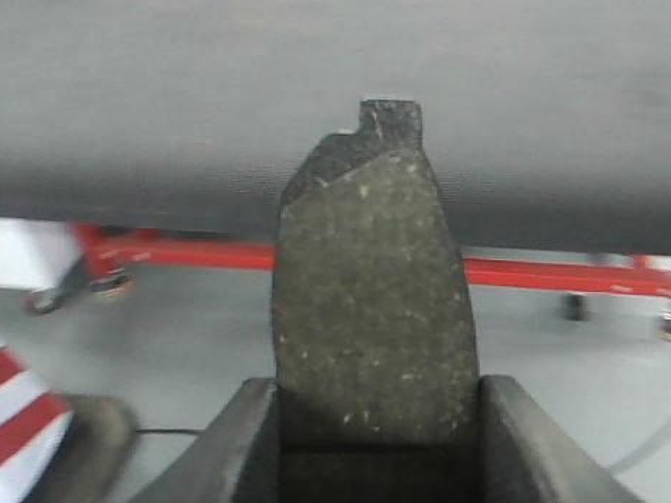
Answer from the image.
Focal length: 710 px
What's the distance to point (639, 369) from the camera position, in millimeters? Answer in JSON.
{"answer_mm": 1469}
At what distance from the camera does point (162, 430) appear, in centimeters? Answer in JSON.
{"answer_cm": 148}
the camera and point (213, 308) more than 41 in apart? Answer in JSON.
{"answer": true}
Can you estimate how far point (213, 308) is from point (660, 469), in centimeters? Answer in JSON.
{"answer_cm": 103}
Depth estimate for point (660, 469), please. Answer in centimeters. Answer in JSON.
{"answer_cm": 130}
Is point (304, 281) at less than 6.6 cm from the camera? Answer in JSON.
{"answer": false}
